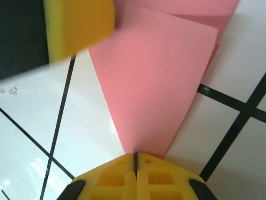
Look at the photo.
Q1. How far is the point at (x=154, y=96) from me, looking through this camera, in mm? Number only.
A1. 83

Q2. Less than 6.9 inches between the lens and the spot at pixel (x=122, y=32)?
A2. Yes

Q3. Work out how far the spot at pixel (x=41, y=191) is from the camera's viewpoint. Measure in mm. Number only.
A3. 151

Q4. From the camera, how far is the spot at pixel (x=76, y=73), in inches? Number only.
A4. 4.3

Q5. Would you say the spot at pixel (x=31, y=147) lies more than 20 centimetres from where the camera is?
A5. No

